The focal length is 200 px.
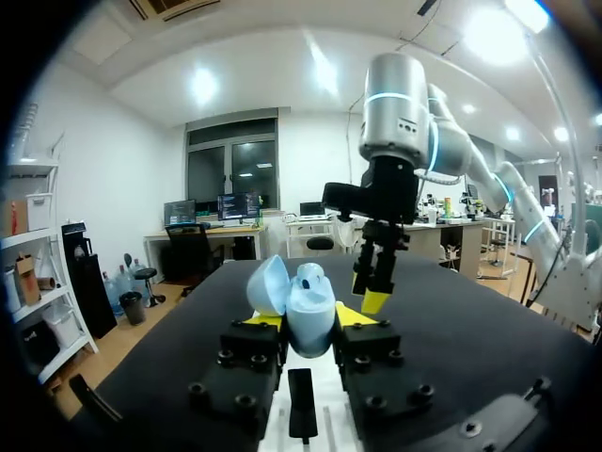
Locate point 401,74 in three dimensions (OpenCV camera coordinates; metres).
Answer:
(0.123, -0.209, 0.184)

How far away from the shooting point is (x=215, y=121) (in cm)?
258.1

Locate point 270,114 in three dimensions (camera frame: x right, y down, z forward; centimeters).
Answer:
(-60.8, -178.3, 263.9)

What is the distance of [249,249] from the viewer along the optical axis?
2.155 metres

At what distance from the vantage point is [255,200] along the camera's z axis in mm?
2347

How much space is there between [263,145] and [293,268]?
2713 millimetres

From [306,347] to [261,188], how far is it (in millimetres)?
2938

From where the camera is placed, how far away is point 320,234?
2.199 meters

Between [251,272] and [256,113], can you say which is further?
[256,113]

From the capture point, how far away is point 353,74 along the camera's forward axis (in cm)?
177.8

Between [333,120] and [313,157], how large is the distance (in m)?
0.713

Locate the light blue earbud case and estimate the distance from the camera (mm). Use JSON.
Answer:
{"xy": [298, 302], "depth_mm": 90}

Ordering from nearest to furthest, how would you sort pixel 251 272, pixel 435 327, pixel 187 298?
1. pixel 435 327
2. pixel 187 298
3. pixel 251 272

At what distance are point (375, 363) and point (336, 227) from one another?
120.3 cm

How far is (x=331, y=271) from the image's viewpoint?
1.754ft

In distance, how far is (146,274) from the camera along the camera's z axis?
143.8 centimetres

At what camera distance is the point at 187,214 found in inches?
89.38

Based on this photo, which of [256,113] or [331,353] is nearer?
[331,353]
